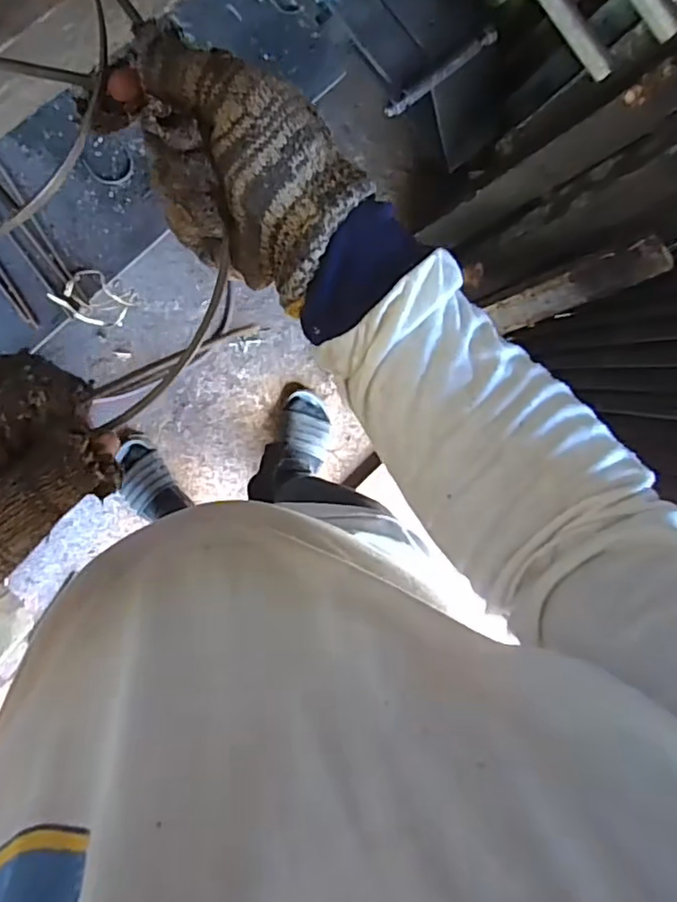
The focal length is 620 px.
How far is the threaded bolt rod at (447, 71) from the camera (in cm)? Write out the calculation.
Endpoints: (386, 116), (496, 31)
Real size ≈ 20.7 cm
Apparent size = √((496 − 386)² + (116 − 31)²) = 139 px
Distance = focal length × real size ÷ apparent size = 620 × 20.7 ÷ 139 = 92.3 cm
